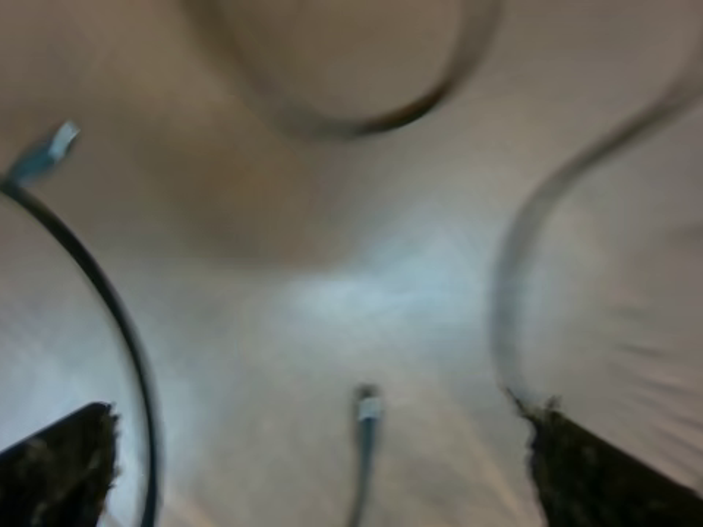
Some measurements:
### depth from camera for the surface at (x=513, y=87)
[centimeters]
24 cm

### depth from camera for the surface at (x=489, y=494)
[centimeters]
28 cm

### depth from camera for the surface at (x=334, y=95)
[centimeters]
23 cm

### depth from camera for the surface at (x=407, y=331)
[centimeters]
26 cm

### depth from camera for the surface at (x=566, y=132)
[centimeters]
24 cm

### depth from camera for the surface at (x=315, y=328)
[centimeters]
25 cm

